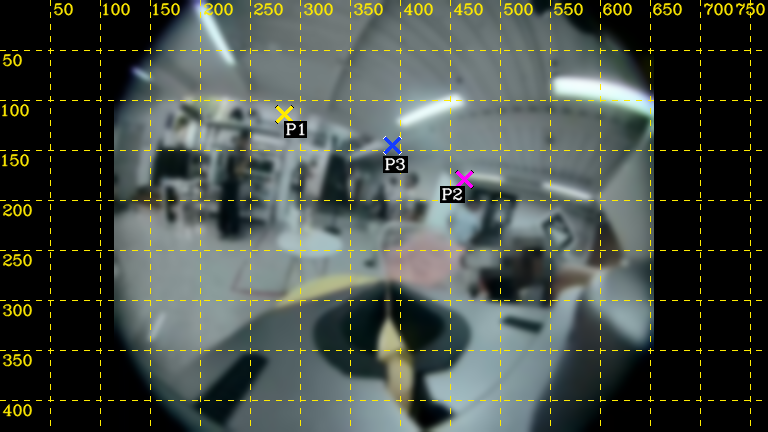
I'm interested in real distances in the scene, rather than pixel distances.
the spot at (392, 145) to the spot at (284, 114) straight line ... 5.21 meters
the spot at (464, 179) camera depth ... 4.14 meters
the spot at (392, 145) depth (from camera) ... 3.41 meters
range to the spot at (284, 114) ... 3.77 meters
